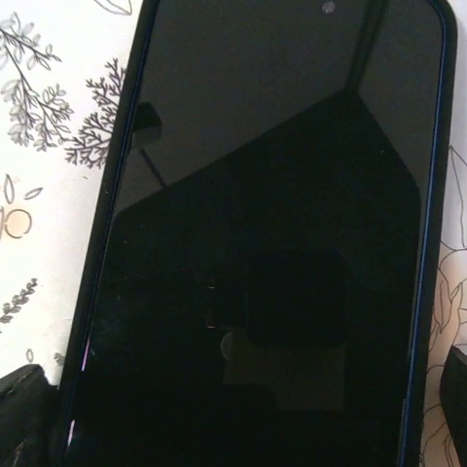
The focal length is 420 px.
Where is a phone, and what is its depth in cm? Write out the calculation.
Pixel: (247, 354)
Edges: (94, 218), (438, 248)
Span in the image = √((438 − 94)² + (248 − 218)²) = 345 px
Physical span ≈ 8.3 cm
Distance from the camera = focal length × physical span ÷ span in the image = 420 × 8.3 ÷ 345 = 10.1 cm
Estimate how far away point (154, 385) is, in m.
0.10
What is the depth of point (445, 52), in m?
0.10
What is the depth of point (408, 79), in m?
0.10
